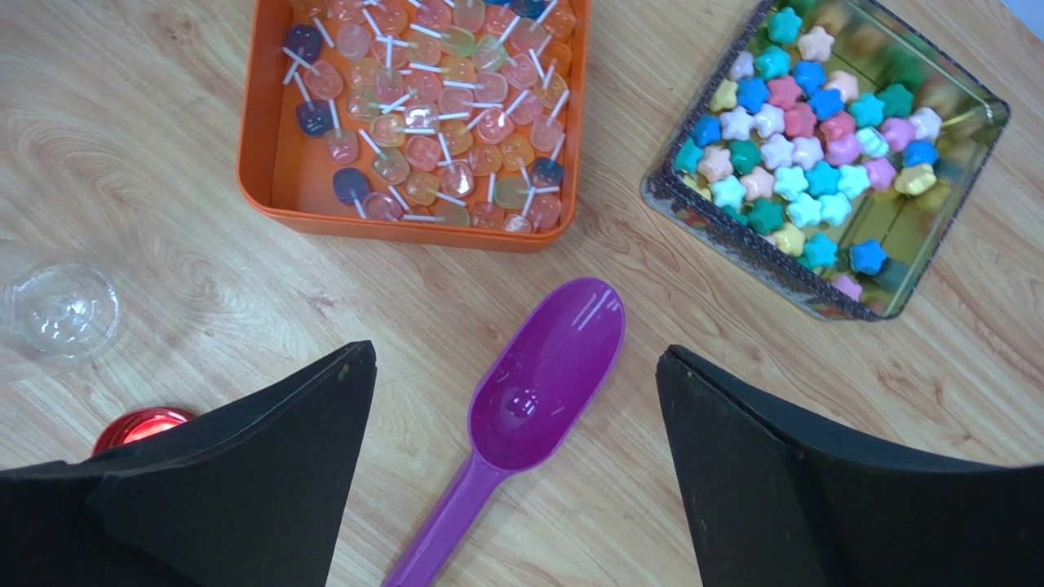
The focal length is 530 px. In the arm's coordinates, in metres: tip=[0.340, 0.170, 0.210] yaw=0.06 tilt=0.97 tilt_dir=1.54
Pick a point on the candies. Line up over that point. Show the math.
Candies: at (429, 111)
Going straight down, the gripper lands at: (475, 343)
Gap right in the picture ≈ -0.031 m
Gap up in the picture ≈ 0.148 m
Picture right, in the arm's axes = (cos(yaw), sin(yaw)) = (cos(0.06), sin(0.06)) = (0.998, 0.060)
Picture up, in the arm's axes = (-sin(yaw), cos(yaw)) = (-0.060, 0.998)
Move = gap right * picture right + gap up * picture up = -0.031 * (0.998, 0.060) + 0.148 * (-0.060, 0.998) = (-0.040, 0.146) m
Target = tip + move = (0.340, 0.170) + (-0.040, 0.146) = (0.300, 0.316) m
Length of the move = sqrt((-0.040)^2 + 0.146^2) = 0.151 m
Lined up before moving (within 0.02 m)? 0.151 >= 0.02, so no
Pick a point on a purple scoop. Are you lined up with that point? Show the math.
Purple scoop: at (509, 422)
Going straight down, the gripper lands at: (475, 343)
Gap right in the picture ≈ 0.019 m
Gap up in the picture ≈ -0.048 m
Picture right, in the arm's axes = (cos(yaw), sin(yaw)) = (cos(0.06), sin(0.06)) = (0.998, 0.060)
Picture up, in the arm's axes = (-sin(yaw), cos(yaw)) = (-0.060, 0.998)
Move = gap right * picture right + gap up * picture up = 0.019 * (0.998, 0.060) + (-0.048) * (-0.060, 0.998) = (0.022, -0.047) m
Target = tip + move = (0.340, 0.170) + (0.022, -0.047) = (0.362, 0.123) m
Length of the move = sqrt(0.022^2 + (-0.047)^2) = 0.052 m
Lined up (within 0.02 m)? 0.052 >= 0.02, so no
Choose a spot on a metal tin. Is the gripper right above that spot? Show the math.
Metal tin: at (747, 252)
Going straight down, the gripper lands at: (475, 343)
Gap right in the picture ≈ 0.170 m
Gap up in the picture ≈ 0.057 m
Picture right, in the arm's axes = (cos(yaw), sin(yaw)) = (cos(0.06), sin(0.06)) = (0.998, 0.060)
Picture up, in the arm's axes = (-sin(yaw), cos(yaw)) = (-0.060, 0.998)
Move = gap right * picture right + gap up * picture up = 0.170 * (0.998, 0.060) + 0.057 * (-0.060, 0.998) = (0.166, 0.067) m
Target = tip + move = (0.340, 0.170) + (0.166, 0.067) = (0.506, 0.237) m
Length of the move = sqrt(0.166^2 + 0.067^2) = 0.179 m
Lined up (within 0.02 m)? 0.179 >= 0.02, so no
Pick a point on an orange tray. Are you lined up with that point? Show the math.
Orange tray: at (404, 231)
Going straight down, the gripper lands at: (475, 343)
Gap right in the picture ≈ -0.043 m
Gap up in the picture ≈ 0.064 m
Picture right, in the arm's axes = (cos(yaw), sin(yaw)) = (cos(0.06), sin(0.06)) = (0.998, 0.060)
Picture up, in the arm's axes = (-sin(yaw), cos(yaw)) = (-0.060, 0.998)
Move = gap right * picture right + gap up * picture up = -0.043 * (0.998, 0.060) + 0.064 * (-0.060, 0.998) = (-0.047, 0.061) m
Target = tip + move = (0.340, 0.170) + (-0.047, 0.061) = (0.293, 0.231) m
Length of the move = sqrt((-0.047)^2 + 0.061^2) = 0.077 m
Lined up (within 0.02 m)? 0.077 >= 0.02, so no
